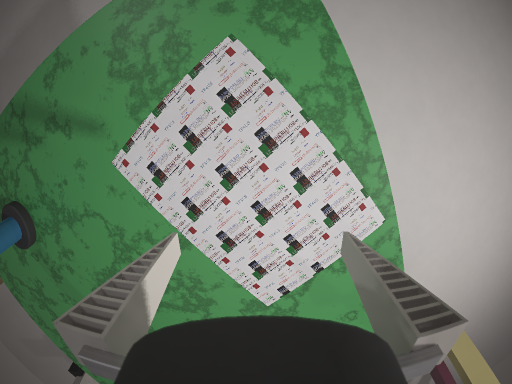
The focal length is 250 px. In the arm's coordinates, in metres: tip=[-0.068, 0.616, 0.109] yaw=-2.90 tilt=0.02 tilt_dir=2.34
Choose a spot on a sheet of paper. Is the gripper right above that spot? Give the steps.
Sheet of paper: pixel (247, 175)
Going straight down, the gripper lands at: (259, 179)
Gap right in the picture ≈ -0.013 m
Gap up in the picture ≈ 0.004 m
Picture right, in the arm's axes = (cos(yaw), sin(yaw)) = (cos(-2.90), sin(-2.90)) = (-0.971, -0.239)
Picture up, in the arm's axes = (-sin(yaw), cos(yaw)) = (0.239, -0.971)
Move = gap right * picture right + gap up * picture up = -0.013 * (-0.971, -0.239) + 0.004 * (0.239, -0.971) = (0.014, -0.001) m
New position = tip + move = (-0.068, 0.616) + (0.014, -0.001) = (-0.054, 0.615) m
Length of the move = sqrt(0.014^2 + (-0.001)^2) = 0.014 m
Lined up (within 0.02 m)? 0.014 < 0.02, so yes
